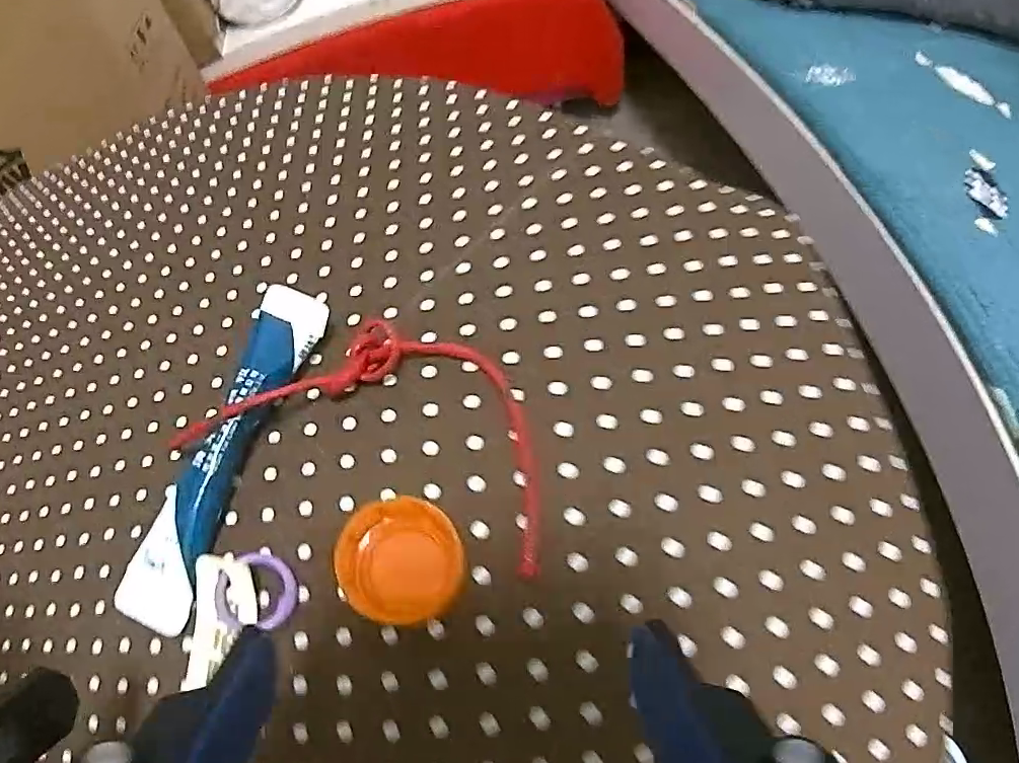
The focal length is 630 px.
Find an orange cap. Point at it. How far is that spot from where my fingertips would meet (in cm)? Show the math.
Where the fingertips would meet: pixel (461, 643), depth ≈ 12.9 cm
Orange cap: pixel (396, 557), depth ≈ 14.7 cm
Forward = object depth - fingertip depth = 14.7 - 12.9 = 1.8 cm
Right of the fingertips ≈ -1.5 cm
Down from the fingertips ≈ -1.6 cm
Straight-line distance = √(forward² + right² + down²) = √(1.8² + (-1.5)² + (-1.6)²) = 2.8 cm
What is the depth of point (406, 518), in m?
0.15
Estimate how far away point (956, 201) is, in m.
0.48
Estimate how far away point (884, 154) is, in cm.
51.9
